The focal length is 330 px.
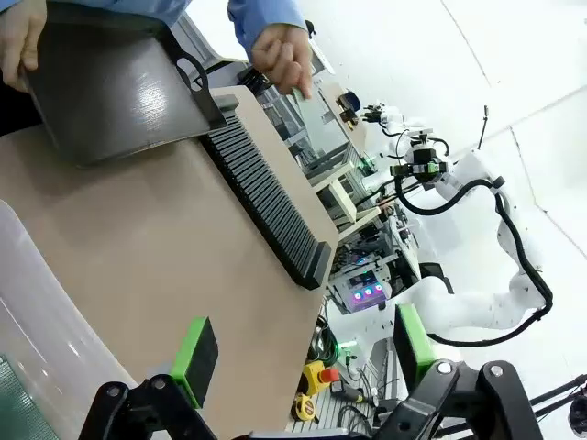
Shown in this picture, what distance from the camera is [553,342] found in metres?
2.17

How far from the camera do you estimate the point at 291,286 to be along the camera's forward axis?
0.72 metres

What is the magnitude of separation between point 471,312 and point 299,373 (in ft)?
1.82

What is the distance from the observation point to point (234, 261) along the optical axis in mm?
585

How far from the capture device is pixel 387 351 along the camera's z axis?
1452 millimetres

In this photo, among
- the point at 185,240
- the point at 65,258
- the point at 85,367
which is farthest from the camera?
the point at 185,240

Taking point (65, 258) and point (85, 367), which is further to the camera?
point (65, 258)

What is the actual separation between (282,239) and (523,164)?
4287mm

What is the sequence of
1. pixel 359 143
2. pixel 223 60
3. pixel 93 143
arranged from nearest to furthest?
pixel 93 143, pixel 223 60, pixel 359 143

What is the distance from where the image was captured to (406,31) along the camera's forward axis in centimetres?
330.9

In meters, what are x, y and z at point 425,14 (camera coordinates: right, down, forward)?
(1.547, -2.474, 3.144)

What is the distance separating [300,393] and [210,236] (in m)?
0.47

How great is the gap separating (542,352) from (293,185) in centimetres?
278.6

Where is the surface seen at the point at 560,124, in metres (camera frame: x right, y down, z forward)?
(3.493, -1.315, 3.193)

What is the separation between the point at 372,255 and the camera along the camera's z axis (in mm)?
3045

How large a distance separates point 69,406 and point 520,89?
15.149 feet

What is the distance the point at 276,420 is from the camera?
0.48 meters

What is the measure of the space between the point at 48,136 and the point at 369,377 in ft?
3.96

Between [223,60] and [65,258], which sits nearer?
[65,258]

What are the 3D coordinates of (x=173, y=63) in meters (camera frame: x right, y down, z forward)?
(-0.243, -0.328, 0.593)

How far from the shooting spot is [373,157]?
304.4 centimetres

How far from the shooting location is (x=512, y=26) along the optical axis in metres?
2.85

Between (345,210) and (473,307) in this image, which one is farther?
(345,210)
